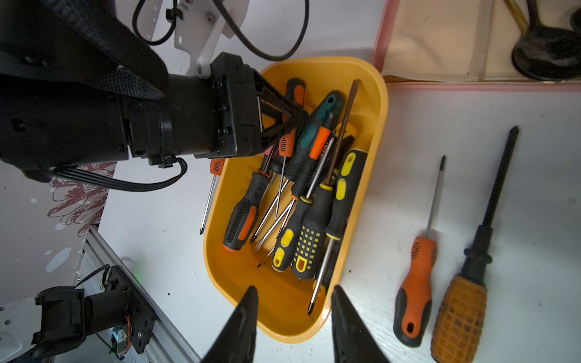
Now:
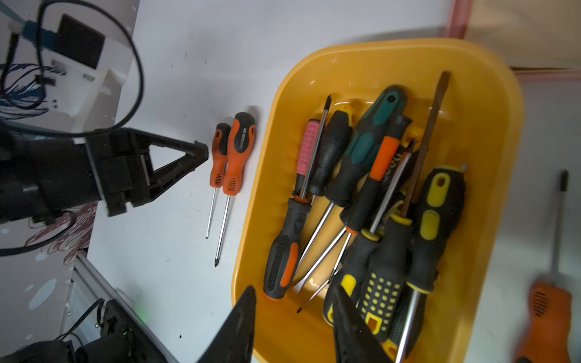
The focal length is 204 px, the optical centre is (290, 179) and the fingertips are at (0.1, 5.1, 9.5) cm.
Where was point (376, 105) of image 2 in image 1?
[320, 104]
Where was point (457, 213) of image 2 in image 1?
[358, 181]
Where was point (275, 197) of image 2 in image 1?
[244, 172]
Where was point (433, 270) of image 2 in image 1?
[342, 222]
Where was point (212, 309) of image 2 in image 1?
[195, 269]
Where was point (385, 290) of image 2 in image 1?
[310, 238]
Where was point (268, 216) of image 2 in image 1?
[236, 187]
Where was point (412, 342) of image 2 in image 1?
[327, 277]
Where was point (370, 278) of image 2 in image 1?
[301, 230]
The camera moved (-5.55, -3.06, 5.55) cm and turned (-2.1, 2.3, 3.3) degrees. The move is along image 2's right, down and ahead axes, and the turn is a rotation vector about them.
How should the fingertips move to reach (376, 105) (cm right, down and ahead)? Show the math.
Match in image 1: (320, 104)
Lens distortion: small
With the camera's turn undone = (320, 104) rotated by (2.1, -2.3, -3.3) degrees = (307, 94)
Disparity in x = 307 - 376 = -69 px
Pixels from centre = 307 - 290 = 17 px
Depth = (focal length * move right - pixels from centre * move ahead) / disparity = (204 * (-5.55) - 17 * 5.55) / (-69) = (-1132.2 - 94.35) / (-69) = -1226.55 / (-69) = 17.8 cm
Right of the camera ≈ 7.5 cm
Down from the camera ≈ -6.0 cm
Offset = (right, down, depth) - fingertips = (7.5, -6.0, 17.8) - (0.1, 5.1, 9.5) = (7.4, -11.1, 8.3) cm
Between the fingers? no
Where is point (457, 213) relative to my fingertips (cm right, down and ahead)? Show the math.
Match in image 1: (358, 181)
Lens distortion: small
With the camera's turn undone = (358, 181) rotated by (2.1, -2.3, -3.3) degrees = (349, 170)
Disparity in x = 349 - 457 = -108 px
Pixels from centre = 349 - 290 = 59 px
Depth = (focal length * move right - pixels from centre * move ahead) / disparity = (204 * (-5.55) - 59 * 5.55) / (-108) = (-1132.2 - 327.45) / (-108) = -1459.65 / (-108) = 13.5 cm
Right of the camera ≈ 11.1 cm
Down from the camera ≈ 2.1 cm
Offset = (right, down, depth) - fingertips = (11.1, 2.1, 13.5) - (0.1, 5.1, 9.5) = (11.0, -3.0, 4.0) cm
Between the fingers? no
